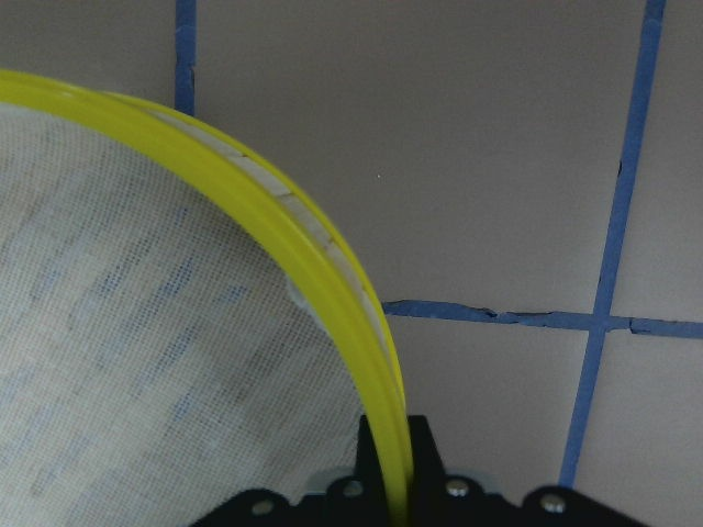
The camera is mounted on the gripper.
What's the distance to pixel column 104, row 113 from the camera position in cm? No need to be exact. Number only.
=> 11
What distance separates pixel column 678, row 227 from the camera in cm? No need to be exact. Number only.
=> 28
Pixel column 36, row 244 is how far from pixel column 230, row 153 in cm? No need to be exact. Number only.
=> 7
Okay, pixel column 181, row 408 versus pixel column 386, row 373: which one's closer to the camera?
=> pixel column 386, row 373
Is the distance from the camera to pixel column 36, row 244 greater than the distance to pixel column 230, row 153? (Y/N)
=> Y.
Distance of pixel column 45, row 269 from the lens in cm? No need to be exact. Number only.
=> 15
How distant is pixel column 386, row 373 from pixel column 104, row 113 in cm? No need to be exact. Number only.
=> 9
